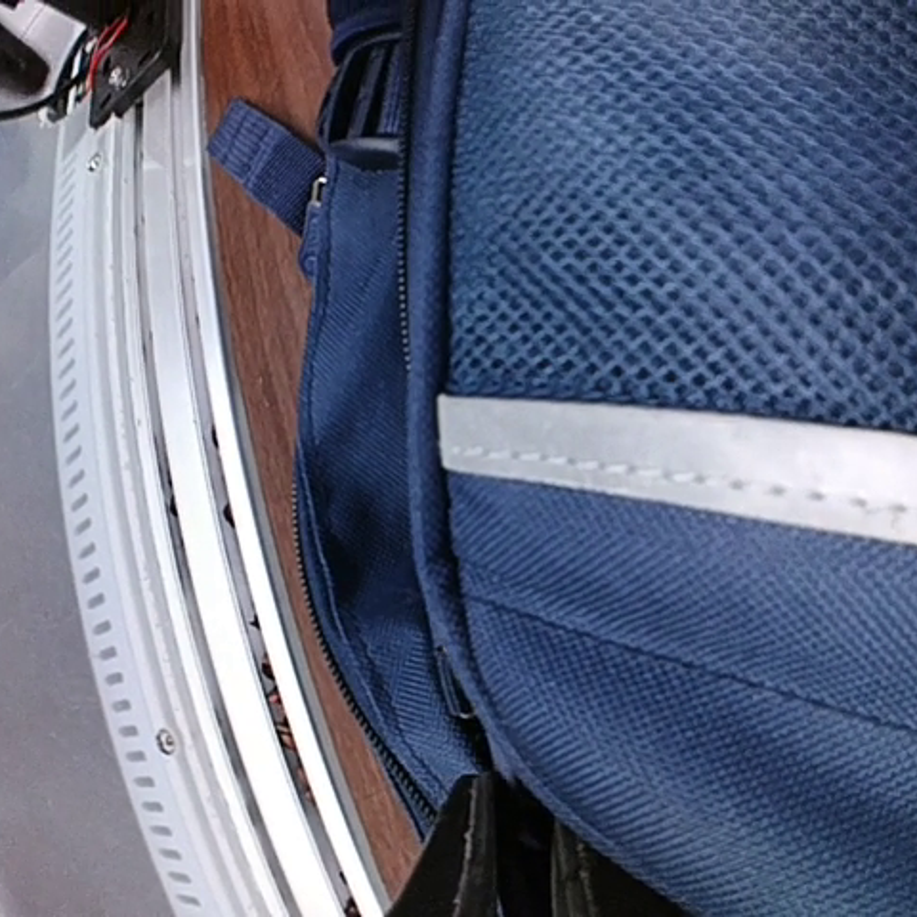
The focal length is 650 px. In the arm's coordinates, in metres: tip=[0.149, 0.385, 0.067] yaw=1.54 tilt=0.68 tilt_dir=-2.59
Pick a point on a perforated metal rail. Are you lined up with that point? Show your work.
Perforated metal rail: at (144, 574)
Spot straight below the gripper: (626, 711)
Error right in the image: about -0.182 m
Error up in the image: about 0.029 m
Image right, in the arm's axes = (cos(yaw), sin(yaw)) = (cos(1.54), sin(1.54)) = (0.031, 1.000)
Image up, in the arm's axes = (-sin(yaw), cos(yaw)) = (-1.000, 0.031)
Move = error right * image right + error up * image up = -0.182 * (0.031, 1.000) + 0.029 * (-1.000, 0.031) = (-0.035, -0.181) m
Goal = tip + move = (0.149, 0.385) + (-0.035, -0.181) = (0.114, 0.204) m
Distance to move = sqrt((-0.035)^2 + (-0.181)^2) = 0.184 m
Lined up (within 0.02 m)? 0.184 >= 0.02, so no
